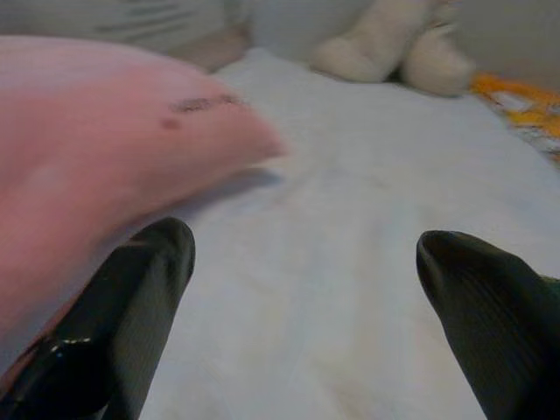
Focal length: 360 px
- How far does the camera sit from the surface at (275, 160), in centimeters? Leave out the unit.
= 50.3
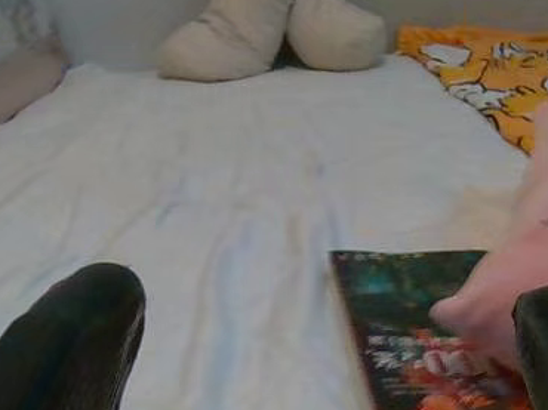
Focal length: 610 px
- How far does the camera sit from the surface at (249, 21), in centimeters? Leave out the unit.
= 120.4
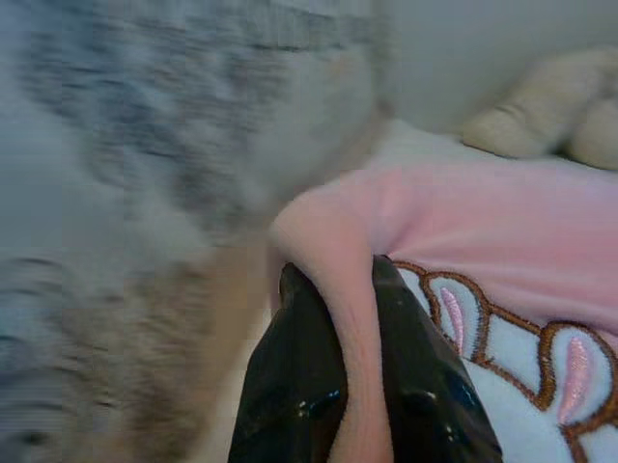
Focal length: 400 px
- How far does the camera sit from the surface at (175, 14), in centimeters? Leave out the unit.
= 32.4
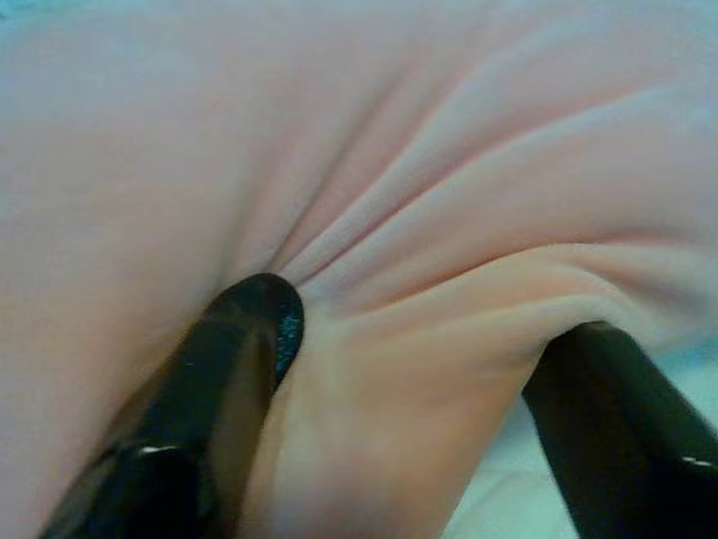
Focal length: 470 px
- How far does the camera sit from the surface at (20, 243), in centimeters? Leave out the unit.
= 7.9
